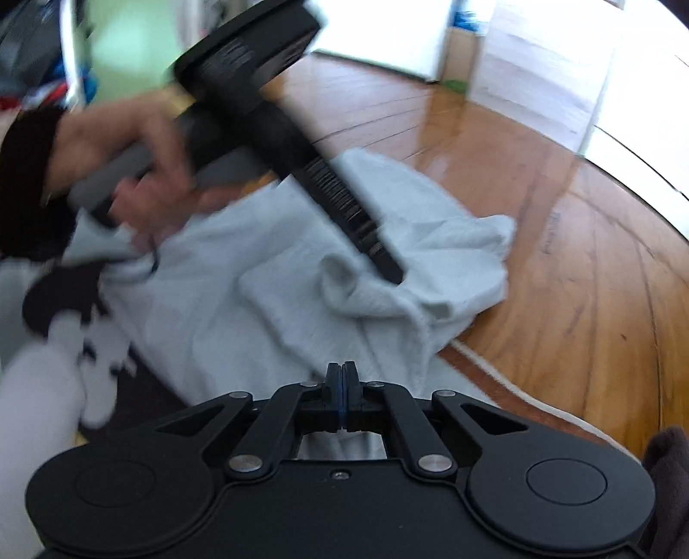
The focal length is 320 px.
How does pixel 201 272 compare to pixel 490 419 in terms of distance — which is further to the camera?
pixel 201 272

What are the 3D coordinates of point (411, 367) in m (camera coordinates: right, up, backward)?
(0.046, -0.038, -0.193)

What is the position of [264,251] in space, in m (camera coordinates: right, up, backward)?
(-0.055, 0.042, -0.246)

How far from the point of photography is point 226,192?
0.156 m

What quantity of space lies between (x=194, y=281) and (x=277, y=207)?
0.112 meters

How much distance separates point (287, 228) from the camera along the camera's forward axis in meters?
0.267

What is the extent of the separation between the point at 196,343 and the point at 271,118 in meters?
0.137

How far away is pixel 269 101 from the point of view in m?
0.115

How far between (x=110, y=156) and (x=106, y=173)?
0.010 m

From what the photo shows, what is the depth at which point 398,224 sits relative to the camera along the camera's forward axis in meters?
0.294

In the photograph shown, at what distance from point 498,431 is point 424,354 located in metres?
0.121

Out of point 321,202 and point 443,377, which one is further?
point 443,377

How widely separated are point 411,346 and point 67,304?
0.279 meters

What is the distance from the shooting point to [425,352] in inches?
7.61

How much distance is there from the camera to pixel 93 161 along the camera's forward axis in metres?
0.127

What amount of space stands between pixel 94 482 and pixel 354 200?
0.459 ft

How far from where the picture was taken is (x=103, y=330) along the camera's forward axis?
20.0 cm

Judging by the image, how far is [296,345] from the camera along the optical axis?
0.189 metres

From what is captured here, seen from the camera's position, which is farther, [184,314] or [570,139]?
[570,139]

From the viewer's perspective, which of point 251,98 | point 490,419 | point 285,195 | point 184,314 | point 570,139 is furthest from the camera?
point 570,139

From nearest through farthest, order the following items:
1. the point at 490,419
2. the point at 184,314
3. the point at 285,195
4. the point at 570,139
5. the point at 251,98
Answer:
the point at 490,419, the point at 251,98, the point at 184,314, the point at 285,195, the point at 570,139

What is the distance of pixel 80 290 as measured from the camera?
0.217m

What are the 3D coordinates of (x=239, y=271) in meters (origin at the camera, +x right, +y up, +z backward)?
(-0.070, 0.026, -0.229)
